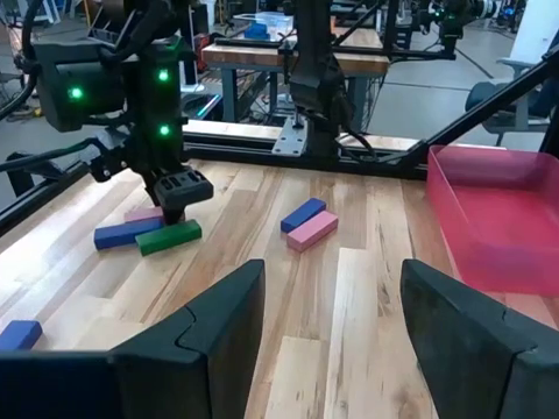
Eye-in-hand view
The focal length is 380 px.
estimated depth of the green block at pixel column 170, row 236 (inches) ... 17.9
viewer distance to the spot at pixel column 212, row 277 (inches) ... 16.5
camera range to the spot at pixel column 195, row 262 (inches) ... 17.3
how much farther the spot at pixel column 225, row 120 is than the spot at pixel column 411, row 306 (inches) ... 67.2
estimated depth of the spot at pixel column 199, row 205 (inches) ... 21.4
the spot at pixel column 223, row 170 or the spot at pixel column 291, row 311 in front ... spot at pixel column 291, row 311
